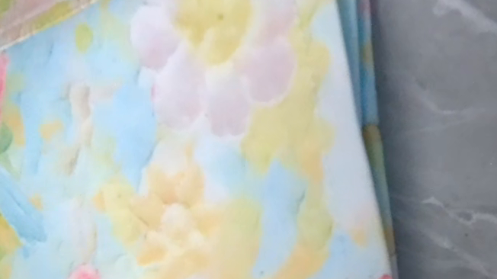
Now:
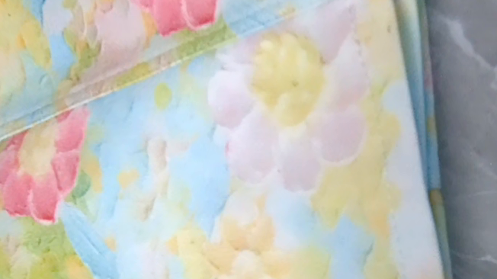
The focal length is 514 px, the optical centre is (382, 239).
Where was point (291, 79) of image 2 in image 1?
[216, 12]
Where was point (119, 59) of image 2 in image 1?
out of view
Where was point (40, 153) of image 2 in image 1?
out of view
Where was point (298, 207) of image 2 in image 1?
[227, 149]
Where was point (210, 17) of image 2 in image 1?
out of view
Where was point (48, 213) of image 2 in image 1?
out of view
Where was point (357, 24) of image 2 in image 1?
out of view
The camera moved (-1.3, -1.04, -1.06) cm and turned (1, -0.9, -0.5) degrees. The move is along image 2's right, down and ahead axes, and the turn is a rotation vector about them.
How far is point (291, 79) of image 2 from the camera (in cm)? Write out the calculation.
In image 1: (216, 12)
Lens distortion: small, but non-square pixels can throw off triangulation
Depth: about 13.3 cm
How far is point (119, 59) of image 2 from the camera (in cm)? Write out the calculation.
In image 1: out of view, so can't triangulate
Depth: about 15.7 cm
